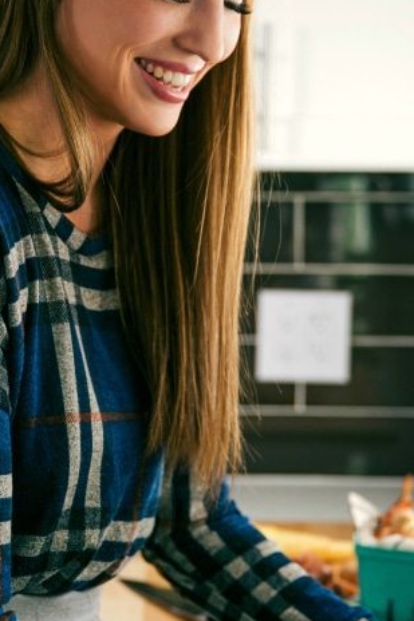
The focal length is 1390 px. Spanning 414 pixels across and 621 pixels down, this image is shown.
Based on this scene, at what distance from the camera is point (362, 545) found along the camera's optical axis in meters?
1.64

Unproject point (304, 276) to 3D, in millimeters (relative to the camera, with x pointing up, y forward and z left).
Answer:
(59, 2420, -169)

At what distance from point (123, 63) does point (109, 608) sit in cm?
88

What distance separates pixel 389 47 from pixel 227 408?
2.79ft

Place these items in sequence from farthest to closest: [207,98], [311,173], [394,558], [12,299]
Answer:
[311,173], [394,558], [207,98], [12,299]

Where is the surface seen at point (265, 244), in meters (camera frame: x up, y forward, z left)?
(0.11, 2.42, -0.10)

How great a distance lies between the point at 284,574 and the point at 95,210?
0.39 metres

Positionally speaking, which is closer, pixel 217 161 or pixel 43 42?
pixel 43 42

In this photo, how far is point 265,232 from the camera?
241 cm

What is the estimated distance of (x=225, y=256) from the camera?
129 cm

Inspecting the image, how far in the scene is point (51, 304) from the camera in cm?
108

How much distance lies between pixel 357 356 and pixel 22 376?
4.76 ft

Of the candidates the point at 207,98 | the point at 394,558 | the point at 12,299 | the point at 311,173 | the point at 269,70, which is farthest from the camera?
the point at 311,173

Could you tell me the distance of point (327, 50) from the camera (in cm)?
197

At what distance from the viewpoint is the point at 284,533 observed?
197cm

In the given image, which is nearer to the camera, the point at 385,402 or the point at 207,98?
the point at 207,98

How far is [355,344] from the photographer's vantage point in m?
2.44

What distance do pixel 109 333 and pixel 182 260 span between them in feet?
0.40

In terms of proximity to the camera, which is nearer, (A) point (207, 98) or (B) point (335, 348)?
(A) point (207, 98)

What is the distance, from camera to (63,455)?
108 centimetres

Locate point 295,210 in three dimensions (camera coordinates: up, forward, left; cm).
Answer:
(17, 241, -15)

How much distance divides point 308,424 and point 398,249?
0.34 meters

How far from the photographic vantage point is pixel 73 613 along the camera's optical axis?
1212 mm
